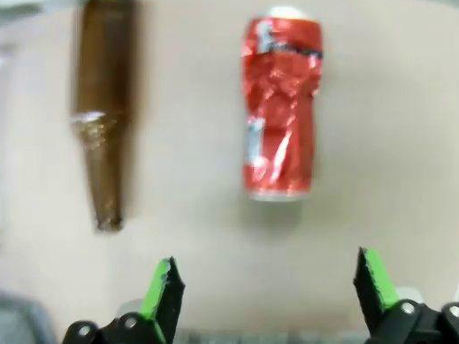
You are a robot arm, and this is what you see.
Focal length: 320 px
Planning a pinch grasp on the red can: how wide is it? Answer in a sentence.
The red can has a width of 48 mm.
